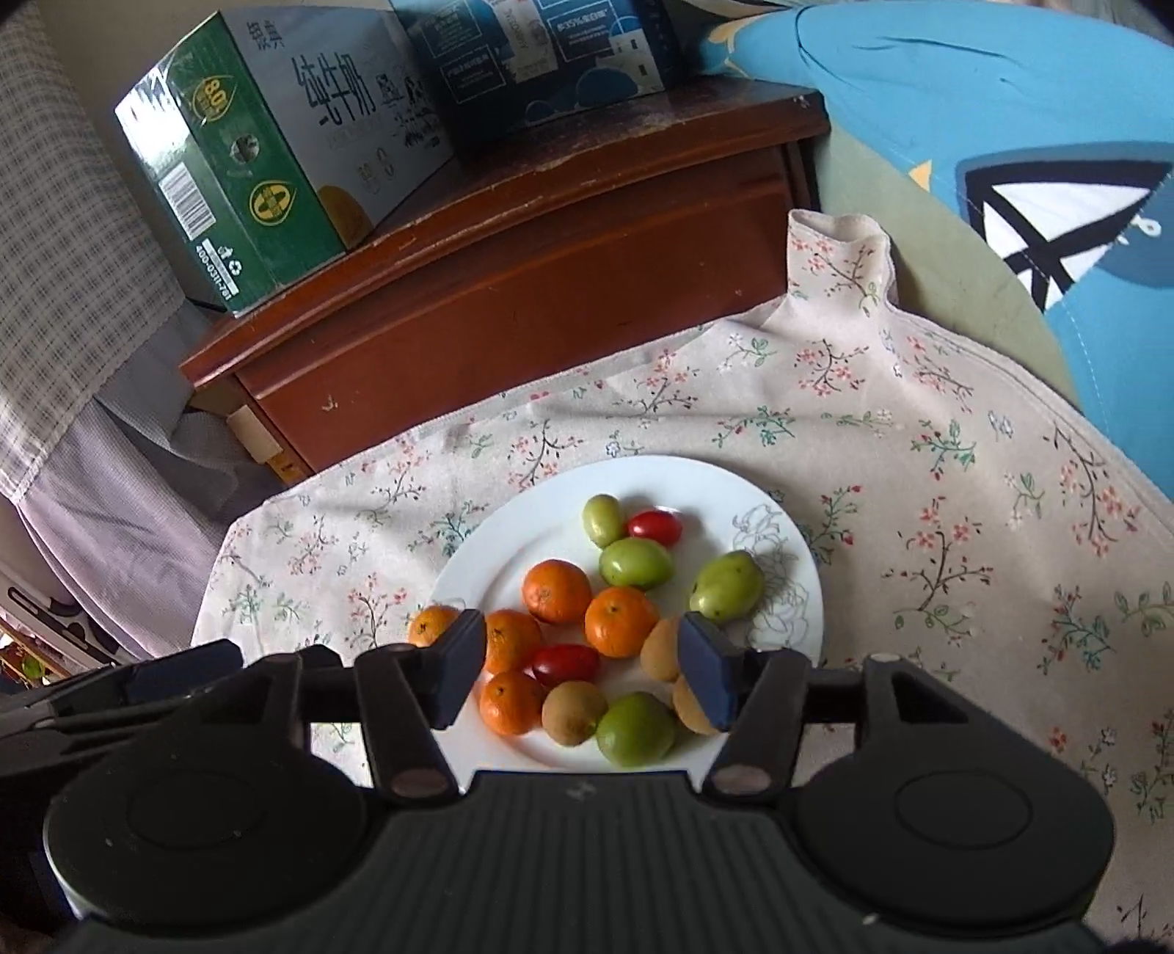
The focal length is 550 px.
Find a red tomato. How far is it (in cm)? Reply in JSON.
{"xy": [566, 663], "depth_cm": 23.2}
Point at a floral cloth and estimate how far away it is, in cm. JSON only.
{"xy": [954, 470], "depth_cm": 24.1}
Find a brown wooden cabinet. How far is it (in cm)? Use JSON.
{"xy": [514, 272], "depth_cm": 33.3}
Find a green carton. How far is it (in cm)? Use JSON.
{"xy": [243, 169], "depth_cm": 24.5}
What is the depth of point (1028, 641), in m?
0.168
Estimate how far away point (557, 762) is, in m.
0.217
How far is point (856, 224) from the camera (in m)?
0.260
